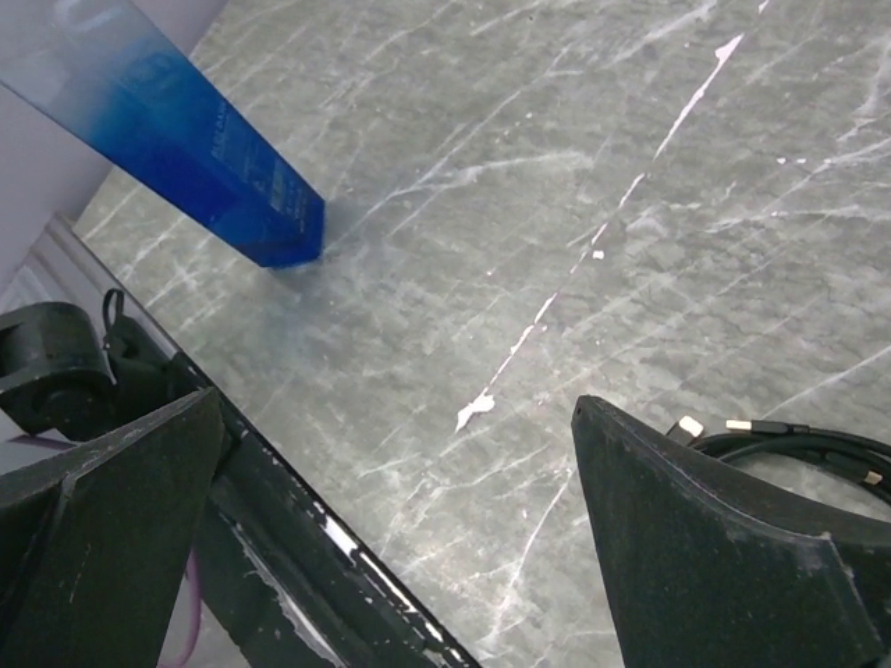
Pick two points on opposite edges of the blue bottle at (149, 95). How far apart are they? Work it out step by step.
Physical size ≈ 7.7 cm
Edges: (106, 156), (180, 52)
Size in the image = √((180 − 106)² + (156 − 52)²) = 128 px
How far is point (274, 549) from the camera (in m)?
0.45
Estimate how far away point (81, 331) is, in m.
0.43
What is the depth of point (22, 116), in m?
0.60
